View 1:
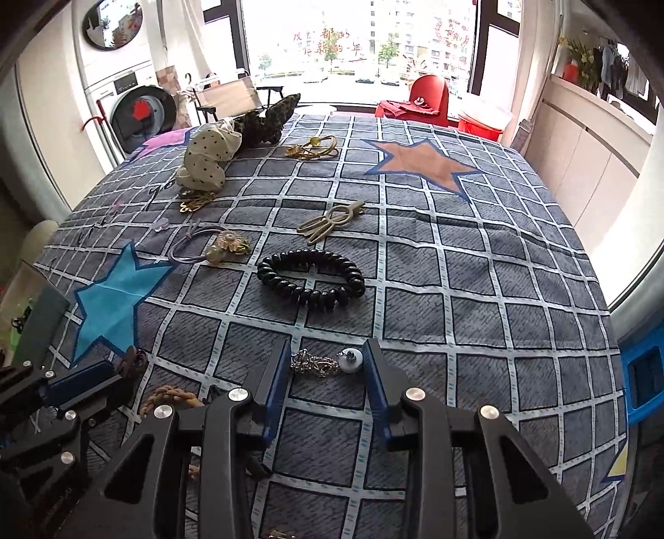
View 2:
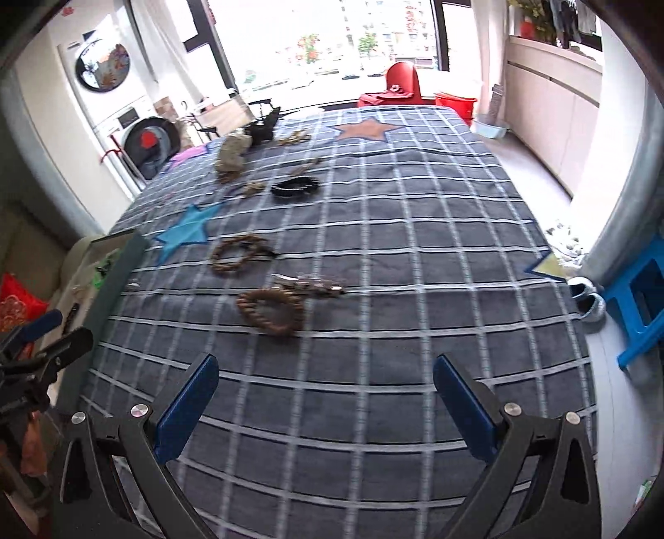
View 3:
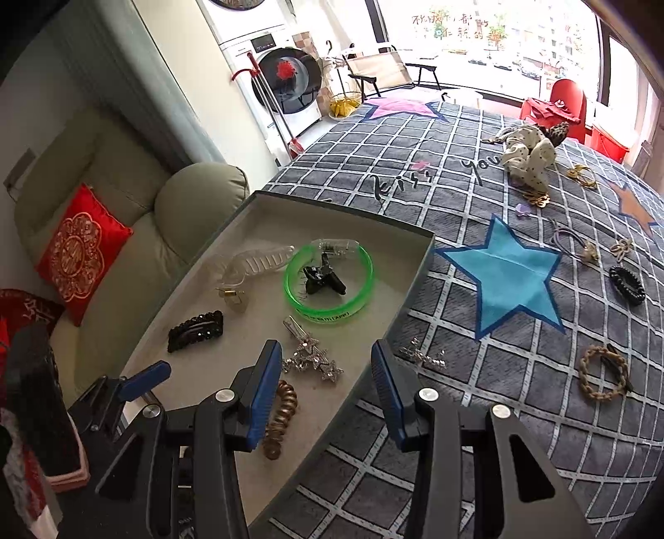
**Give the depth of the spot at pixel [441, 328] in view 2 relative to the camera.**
0.165 meters.

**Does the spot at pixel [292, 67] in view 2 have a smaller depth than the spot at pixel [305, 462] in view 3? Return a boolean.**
False

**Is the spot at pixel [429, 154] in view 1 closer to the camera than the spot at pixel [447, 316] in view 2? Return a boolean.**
False

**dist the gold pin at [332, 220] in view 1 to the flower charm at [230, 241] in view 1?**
0.076 meters.

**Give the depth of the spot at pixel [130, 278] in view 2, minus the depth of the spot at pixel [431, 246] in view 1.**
0.113 meters.

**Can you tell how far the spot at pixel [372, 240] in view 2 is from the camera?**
0.227 meters.

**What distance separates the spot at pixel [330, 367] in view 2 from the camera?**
0.167 meters.

